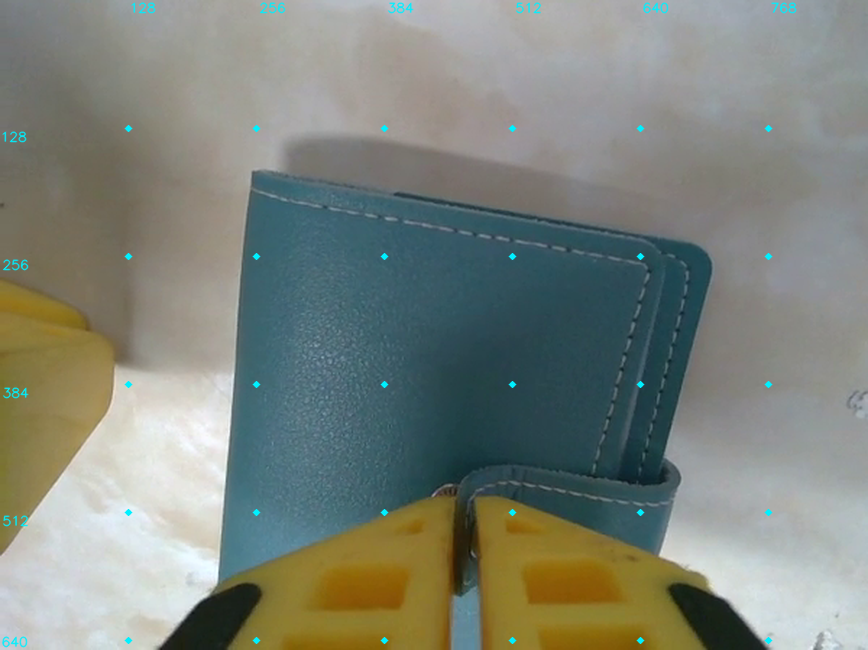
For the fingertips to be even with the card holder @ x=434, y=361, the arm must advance 0.6 inches.
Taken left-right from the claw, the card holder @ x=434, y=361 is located 0.2 inches to the left.
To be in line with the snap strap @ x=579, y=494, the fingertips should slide 0.8 inches to the right.
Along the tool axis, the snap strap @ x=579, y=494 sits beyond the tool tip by 0.2 inches.
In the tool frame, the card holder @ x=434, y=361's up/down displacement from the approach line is 0.9 inches up.
